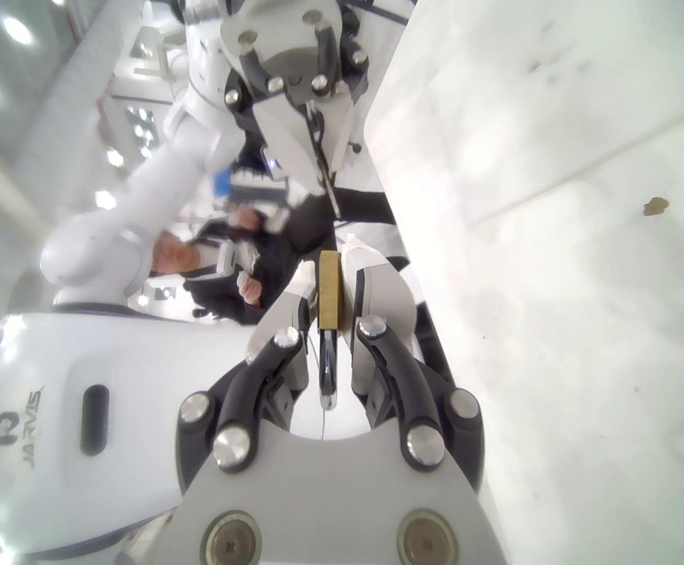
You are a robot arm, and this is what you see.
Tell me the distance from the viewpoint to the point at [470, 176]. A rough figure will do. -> 286 mm.
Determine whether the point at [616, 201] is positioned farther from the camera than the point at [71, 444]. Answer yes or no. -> No.
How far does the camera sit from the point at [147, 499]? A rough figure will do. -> 254 mm.
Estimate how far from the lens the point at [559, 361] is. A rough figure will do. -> 211 mm.
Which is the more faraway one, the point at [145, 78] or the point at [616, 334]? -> The point at [145, 78].
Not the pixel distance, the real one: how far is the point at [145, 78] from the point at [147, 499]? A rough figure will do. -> 5823 mm.
